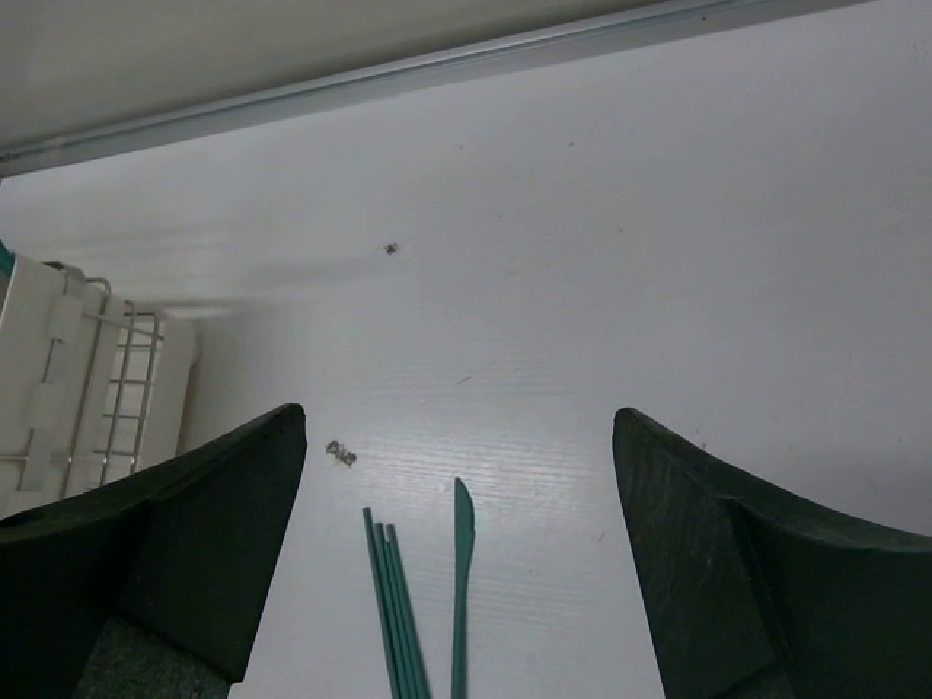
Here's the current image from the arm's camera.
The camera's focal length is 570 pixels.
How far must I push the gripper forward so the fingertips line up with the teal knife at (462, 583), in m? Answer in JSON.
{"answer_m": 0.043}
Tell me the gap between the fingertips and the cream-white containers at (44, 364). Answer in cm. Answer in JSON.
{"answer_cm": 35.6}
